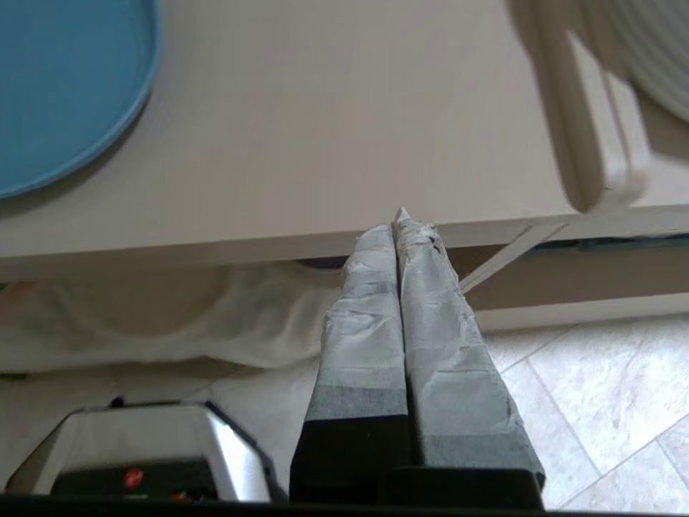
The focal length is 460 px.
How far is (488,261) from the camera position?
0.422 m

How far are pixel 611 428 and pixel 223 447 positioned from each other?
3.069ft

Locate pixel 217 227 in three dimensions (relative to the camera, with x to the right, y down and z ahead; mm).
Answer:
(-73, -18, 268)

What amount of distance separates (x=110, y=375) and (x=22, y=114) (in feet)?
3.427

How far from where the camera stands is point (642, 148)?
273mm

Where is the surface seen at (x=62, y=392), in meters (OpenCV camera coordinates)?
(-0.696, 0.331, 1.149)

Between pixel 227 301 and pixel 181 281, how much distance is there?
0.072 metres

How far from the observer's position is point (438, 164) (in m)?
0.286

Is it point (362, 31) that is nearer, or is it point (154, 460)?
point (362, 31)

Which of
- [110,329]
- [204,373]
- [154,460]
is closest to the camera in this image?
[110,329]

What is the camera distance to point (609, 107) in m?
0.278

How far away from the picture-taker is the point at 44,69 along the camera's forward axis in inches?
11.22

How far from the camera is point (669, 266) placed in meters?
0.859

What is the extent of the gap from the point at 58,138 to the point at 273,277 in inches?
17.13

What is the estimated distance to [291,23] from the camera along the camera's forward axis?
0.304m

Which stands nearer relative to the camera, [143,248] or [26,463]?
[143,248]

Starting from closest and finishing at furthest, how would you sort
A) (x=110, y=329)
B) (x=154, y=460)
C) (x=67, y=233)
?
(x=67, y=233) < (x=110, y=329) < (x=154, y=460)

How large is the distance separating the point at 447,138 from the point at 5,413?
1.294 metres

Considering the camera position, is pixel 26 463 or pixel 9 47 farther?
pixel 26 463

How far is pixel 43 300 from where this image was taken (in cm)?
68.5

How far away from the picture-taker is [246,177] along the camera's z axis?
0.908 ft

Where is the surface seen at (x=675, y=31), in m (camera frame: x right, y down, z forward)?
(0.196, -0.135, 0.265)

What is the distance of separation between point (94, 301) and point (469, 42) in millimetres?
611
